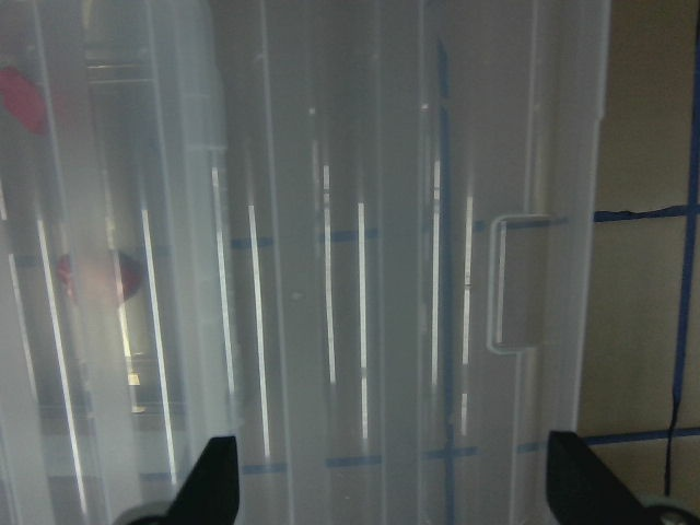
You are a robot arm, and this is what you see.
Question: Give me the depth of the spot at (523, 165). Measure in cm. No need to be exact. Digits only.
Answer: 47

Question: If I'm looking through this camera, how far away is the spot at (533, 334)? Measure in cm. No need to be exact. Digits only.
Answer: 51

Question: Looking at this photo, what's the depth of the spot at (632, 89)? Measure in cm. No need to be exact. Digits only.
Answer: 46

Question: What's the z-distance of the spot at (533, 311) from the camera? Measure in cm. No need to be exact. Digits only.
Answer: 50

